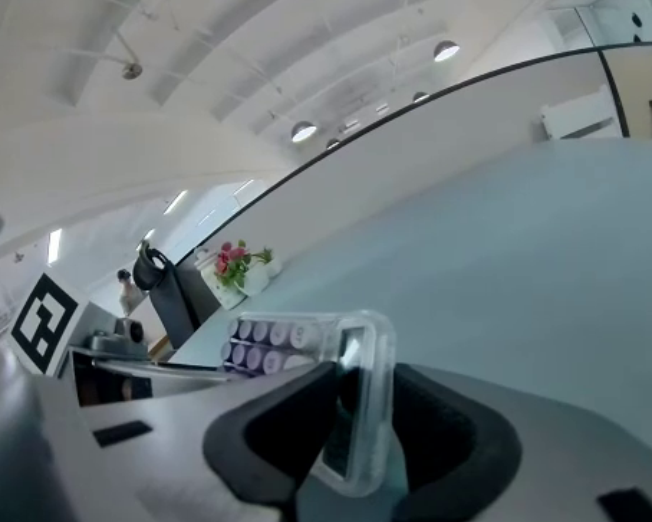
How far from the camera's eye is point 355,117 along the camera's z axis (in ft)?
17.799

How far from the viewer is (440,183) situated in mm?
551

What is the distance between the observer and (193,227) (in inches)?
235.24

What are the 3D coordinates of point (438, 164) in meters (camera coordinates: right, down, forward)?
(0.319, -0.282, 0.538)

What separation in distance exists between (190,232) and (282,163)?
3349 mm

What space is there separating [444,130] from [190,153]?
402.3 cm

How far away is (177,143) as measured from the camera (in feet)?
9.720

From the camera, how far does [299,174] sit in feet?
2.159

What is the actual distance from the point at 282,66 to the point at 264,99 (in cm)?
84.7

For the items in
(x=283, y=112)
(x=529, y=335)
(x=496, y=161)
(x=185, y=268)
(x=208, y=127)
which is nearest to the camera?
(x=529, y=335)

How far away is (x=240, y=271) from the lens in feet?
1.833

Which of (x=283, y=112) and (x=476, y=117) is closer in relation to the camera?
(x=476, y=117)

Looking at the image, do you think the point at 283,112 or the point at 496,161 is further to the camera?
the point at 283,112

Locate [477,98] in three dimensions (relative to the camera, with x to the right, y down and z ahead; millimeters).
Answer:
(416, -473, 434)

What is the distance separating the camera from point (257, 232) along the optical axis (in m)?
0.772

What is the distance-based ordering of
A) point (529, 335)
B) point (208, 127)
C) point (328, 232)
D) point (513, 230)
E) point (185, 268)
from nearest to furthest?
1. point (529, 335)
2. point (513, 230)
3. point (328, 232)
4. point (185, 268)
5. point (208, 127)

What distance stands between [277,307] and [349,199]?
0.391 metres

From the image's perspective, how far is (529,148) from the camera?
1.300ft

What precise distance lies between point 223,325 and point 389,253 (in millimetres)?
447

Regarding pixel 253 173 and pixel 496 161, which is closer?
pixel 496 161

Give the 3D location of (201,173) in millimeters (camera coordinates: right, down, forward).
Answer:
(-2154, -1457, 3395)

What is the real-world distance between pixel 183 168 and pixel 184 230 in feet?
11.814

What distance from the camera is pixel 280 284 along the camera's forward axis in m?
0.560
